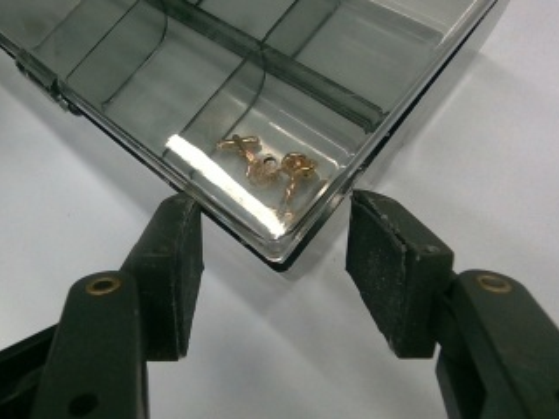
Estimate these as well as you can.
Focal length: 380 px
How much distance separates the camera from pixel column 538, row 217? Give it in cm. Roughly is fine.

13 centimeters.

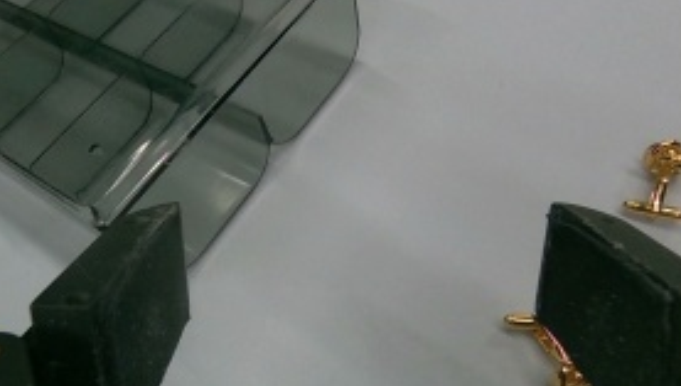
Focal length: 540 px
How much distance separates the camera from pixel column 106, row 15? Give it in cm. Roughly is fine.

25 centimeters.

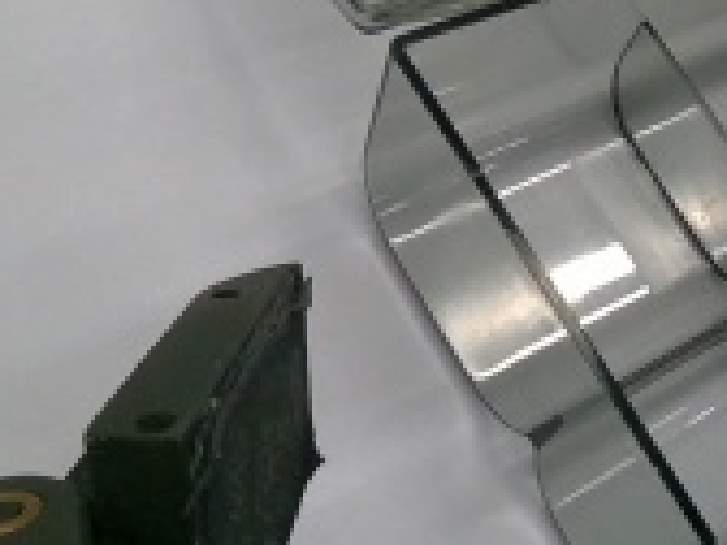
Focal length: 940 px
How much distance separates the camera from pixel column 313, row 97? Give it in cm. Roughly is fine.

19 centimeters.

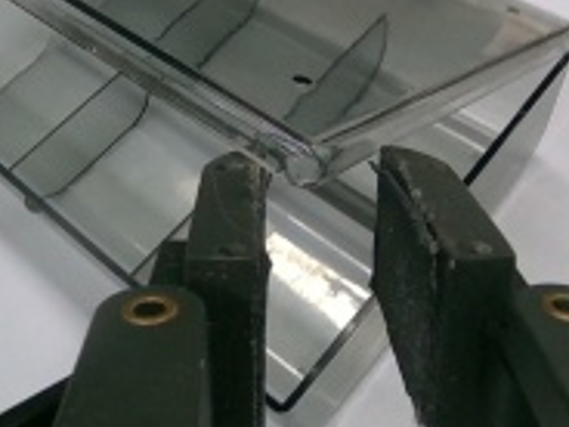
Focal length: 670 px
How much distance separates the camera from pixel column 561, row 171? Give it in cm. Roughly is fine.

21 centimeters.

